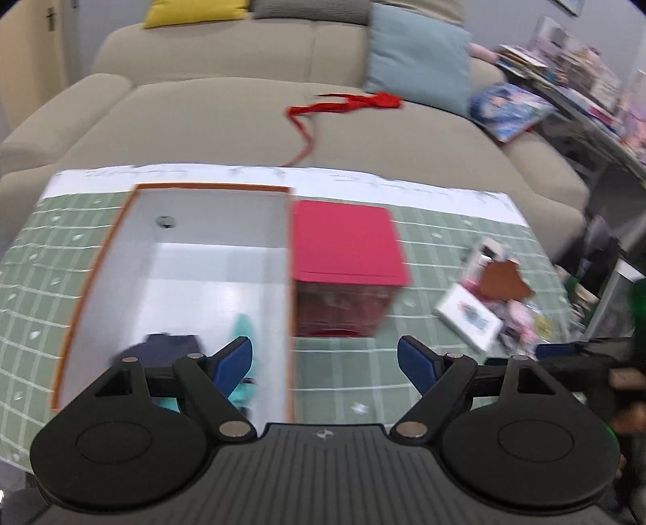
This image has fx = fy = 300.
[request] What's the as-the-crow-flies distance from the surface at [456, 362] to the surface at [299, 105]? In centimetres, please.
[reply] 90 centimeters.
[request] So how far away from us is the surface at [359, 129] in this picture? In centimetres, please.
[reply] 75 centimeters.
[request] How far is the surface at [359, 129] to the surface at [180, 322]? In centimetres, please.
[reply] 66 centimeters.
